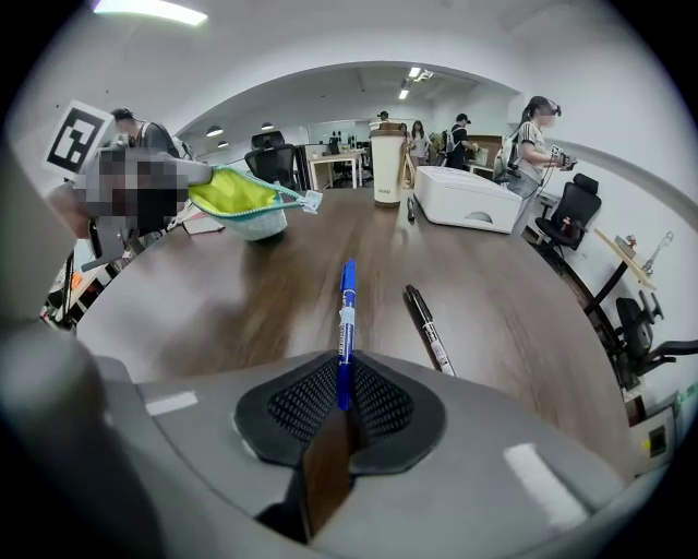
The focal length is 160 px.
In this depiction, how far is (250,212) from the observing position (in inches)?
6.70

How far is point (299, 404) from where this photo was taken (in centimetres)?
6.5

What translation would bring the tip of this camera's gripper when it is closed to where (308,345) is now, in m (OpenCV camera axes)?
(-0.030, 0.011, 0.032)

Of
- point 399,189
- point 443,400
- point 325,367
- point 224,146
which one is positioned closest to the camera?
point 443,400

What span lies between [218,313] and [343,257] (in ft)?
0.596

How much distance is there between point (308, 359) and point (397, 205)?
39.8 cm

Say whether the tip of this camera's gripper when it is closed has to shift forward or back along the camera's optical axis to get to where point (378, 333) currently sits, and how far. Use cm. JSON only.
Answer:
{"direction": "forward", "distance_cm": 3.8}

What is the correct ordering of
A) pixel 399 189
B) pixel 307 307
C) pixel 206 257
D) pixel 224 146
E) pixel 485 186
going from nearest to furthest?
pixel 307 307
pixel 485 186
pixel 206 257
pixel 399 189
pixel 224 146

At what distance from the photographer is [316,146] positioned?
2.532 metres

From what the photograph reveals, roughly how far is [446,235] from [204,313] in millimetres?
398

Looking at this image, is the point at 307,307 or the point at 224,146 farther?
the point at 224,146

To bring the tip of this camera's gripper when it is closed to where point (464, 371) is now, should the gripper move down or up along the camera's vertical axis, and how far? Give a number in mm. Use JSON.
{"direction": "down", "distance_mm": 28}

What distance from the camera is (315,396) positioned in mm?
78

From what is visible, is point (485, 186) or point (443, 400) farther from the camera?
point (485, 186)

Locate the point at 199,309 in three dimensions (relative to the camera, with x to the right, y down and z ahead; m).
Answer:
(-0.201, 0.048, 0.173)

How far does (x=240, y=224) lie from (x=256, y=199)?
43 millimetres

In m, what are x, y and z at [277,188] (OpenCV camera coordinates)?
(-0.092, -0.111, 0.189)

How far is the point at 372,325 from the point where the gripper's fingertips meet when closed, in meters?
0.054

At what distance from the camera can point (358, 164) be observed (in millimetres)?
2869

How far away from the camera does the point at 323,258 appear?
0.238 metres

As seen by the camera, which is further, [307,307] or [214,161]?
[214,161]

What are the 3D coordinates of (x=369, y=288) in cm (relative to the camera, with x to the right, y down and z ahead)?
(2.3, 1.7, 18.7)

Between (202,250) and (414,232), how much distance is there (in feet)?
1.490

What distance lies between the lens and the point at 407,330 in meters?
0.144

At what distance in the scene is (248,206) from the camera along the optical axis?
19.8 centimetres

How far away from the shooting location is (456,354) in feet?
0.395

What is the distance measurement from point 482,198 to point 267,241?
1.396ft
